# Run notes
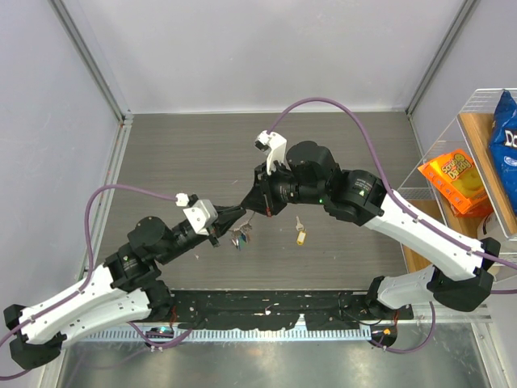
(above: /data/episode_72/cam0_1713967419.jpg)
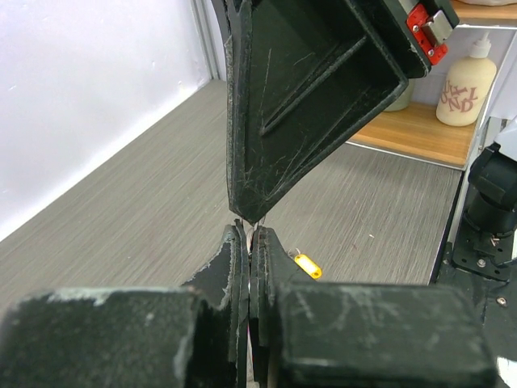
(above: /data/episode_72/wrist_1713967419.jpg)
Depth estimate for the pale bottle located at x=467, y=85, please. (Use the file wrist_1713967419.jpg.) About 58.8 centimeters
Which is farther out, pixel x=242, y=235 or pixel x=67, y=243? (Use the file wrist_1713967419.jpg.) Pixel x=67, y=243
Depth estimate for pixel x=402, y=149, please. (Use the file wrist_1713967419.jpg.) About 62.2 centimeters
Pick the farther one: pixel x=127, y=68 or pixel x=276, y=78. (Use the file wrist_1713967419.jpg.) Pixel x=127, y=68
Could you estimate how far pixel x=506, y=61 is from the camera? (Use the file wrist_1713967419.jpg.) About 59.2 centimeters
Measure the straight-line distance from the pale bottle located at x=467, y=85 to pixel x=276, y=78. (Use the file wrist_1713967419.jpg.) About 63.6 centimeters
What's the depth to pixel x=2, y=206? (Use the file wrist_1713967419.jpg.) About 60.6 centimeters
